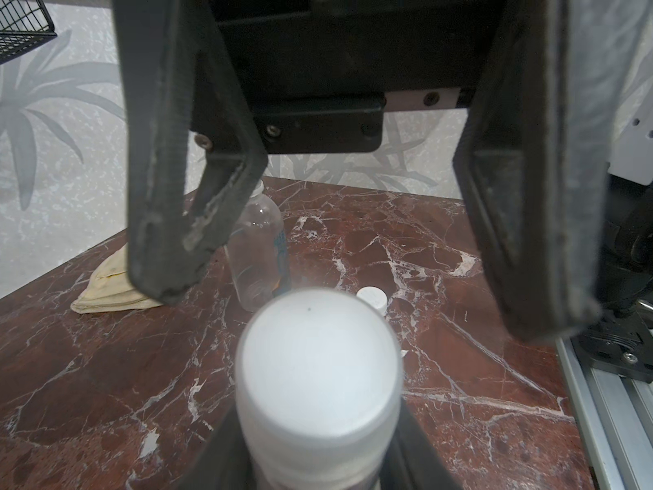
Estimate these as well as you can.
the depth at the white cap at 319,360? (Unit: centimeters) 6.1
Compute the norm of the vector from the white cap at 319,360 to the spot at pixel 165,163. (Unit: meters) 0.053
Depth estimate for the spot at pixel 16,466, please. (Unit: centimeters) 22.6
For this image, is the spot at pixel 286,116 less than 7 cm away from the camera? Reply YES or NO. NO
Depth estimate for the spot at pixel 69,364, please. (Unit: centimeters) 30.1
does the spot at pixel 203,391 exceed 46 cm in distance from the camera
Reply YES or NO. NO
